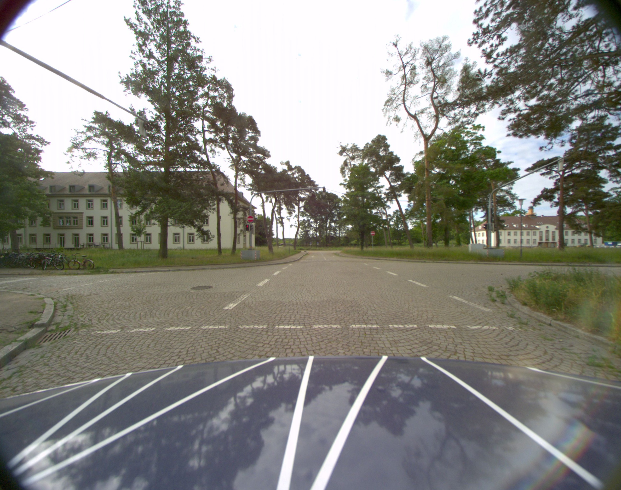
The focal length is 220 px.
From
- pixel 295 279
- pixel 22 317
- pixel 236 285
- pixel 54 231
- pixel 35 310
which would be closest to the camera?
pixel 22 317

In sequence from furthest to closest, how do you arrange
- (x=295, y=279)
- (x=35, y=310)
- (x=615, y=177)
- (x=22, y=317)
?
1. (x=615, y=177)
2. (x=295, y=279)
3. (x=35, y=310)
4. (x=22, y=317)

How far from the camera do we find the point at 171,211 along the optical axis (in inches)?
581

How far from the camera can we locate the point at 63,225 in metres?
44.4

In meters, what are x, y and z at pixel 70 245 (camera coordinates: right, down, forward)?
(-49.34, -0.49, 44.51)

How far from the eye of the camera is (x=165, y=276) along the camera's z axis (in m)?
11.7

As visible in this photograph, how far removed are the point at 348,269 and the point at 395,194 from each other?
69.4ft

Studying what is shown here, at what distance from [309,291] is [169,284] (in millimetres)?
6243

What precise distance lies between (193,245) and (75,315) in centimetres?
4204

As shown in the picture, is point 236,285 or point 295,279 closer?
point 236,285

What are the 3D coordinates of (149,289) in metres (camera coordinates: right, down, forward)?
(-6.31, 1.65, 8.49)

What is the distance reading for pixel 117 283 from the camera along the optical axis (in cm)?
974

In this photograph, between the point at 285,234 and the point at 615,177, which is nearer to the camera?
the point at 615,177

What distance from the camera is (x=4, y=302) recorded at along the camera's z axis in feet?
22.3

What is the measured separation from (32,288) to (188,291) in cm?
701

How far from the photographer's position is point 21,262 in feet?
48.9

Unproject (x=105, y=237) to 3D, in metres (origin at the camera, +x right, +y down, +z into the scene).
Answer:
(-42.63, -2.09, 44.97)

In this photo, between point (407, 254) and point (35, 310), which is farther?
point (407, 254)

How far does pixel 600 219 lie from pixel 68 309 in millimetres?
43220

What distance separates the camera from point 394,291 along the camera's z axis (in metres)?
7.82

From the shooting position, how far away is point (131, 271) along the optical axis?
13.9m

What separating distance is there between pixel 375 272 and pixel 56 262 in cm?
2019

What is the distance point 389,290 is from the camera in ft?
26.2
